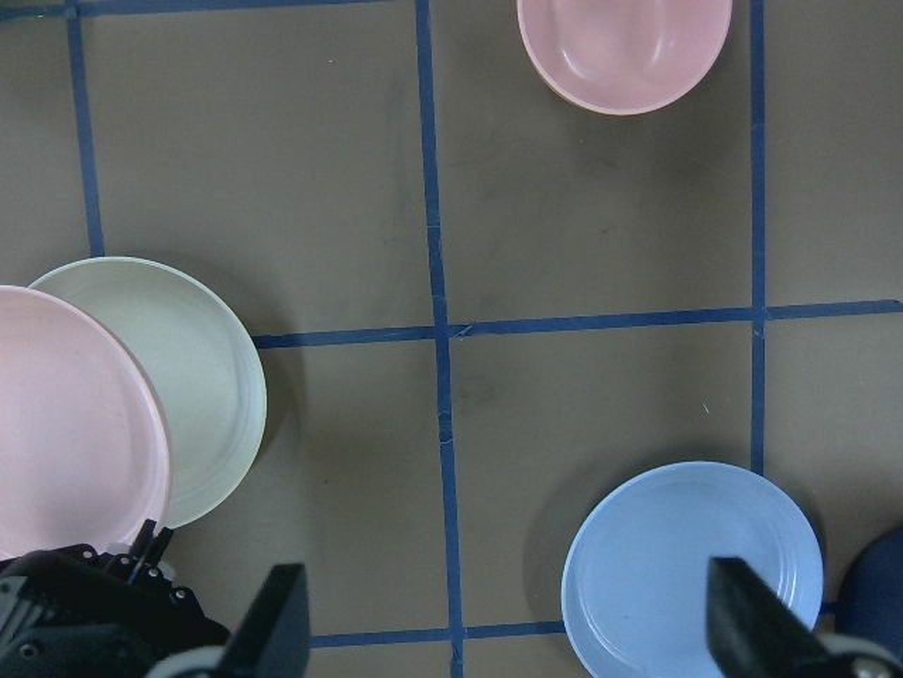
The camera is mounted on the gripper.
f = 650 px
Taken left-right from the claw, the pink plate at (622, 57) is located 4.2 inches right.
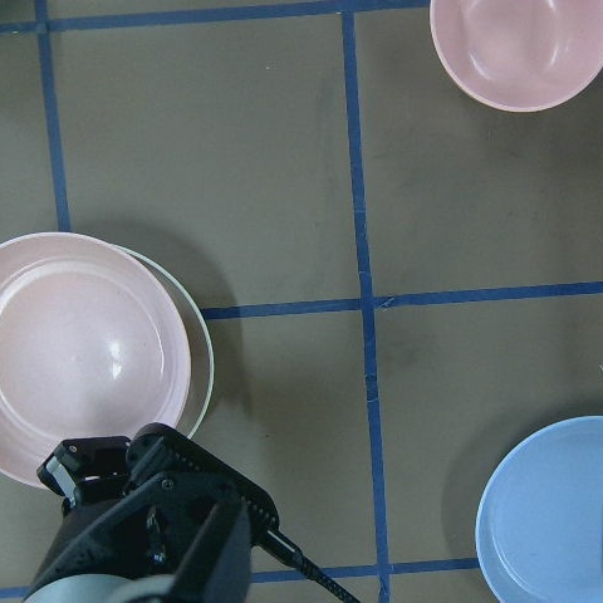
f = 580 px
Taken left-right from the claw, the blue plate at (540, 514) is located 5.1 inches right.
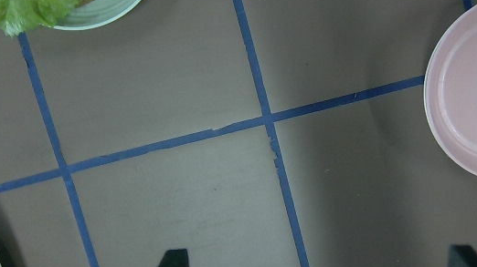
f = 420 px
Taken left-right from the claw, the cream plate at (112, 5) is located 7.6 inches left.
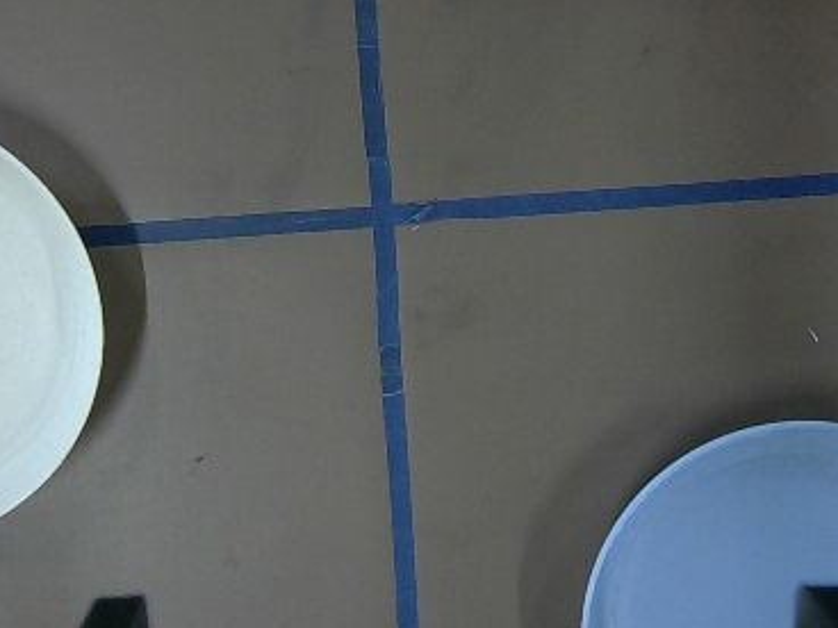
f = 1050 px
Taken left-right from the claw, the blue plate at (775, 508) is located 6.8 inches right.
